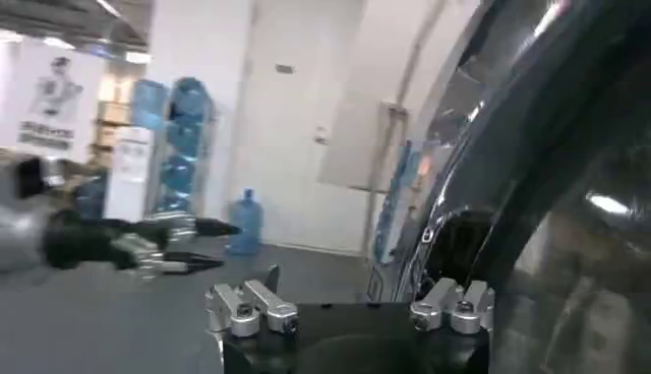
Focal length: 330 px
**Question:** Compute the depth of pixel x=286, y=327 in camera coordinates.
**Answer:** 12.8 cm

